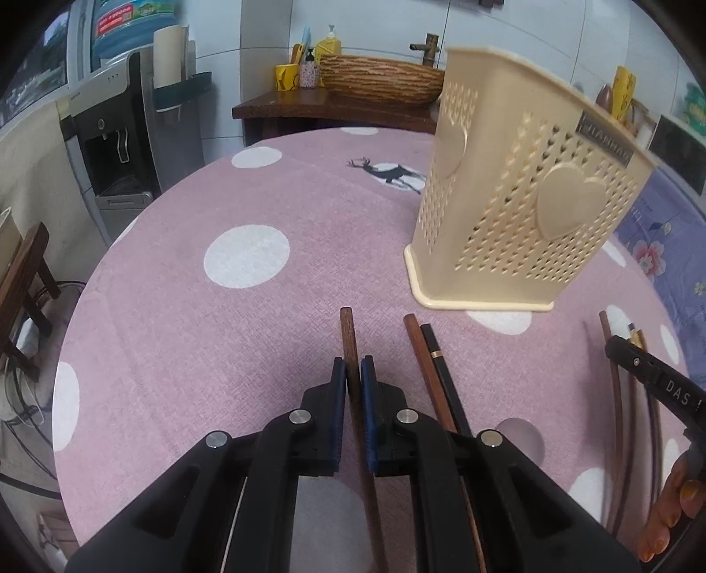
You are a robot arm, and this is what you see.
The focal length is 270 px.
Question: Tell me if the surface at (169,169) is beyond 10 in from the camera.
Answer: yes

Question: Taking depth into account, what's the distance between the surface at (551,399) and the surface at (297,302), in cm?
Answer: 18.4

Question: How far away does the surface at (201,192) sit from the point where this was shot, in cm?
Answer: 24.7

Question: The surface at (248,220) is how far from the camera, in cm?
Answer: 21.9

